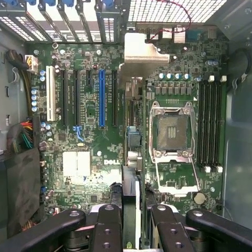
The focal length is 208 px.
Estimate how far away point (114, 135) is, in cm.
34.3
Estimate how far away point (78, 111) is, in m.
0.338
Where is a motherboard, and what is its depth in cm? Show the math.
Pixel: (85, 157)
Edge pixels: (40, 128), (223, 123)
Size in pixels = sqrt((223 - 40)**2 + (128 - 123)**2) = 183 px
Physical size ~ 30.3 cm
Distance from the camera = focal length * physical size / size in pixels = 208 * 30.3 / 183 = 34.4 cm
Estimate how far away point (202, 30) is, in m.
0.318
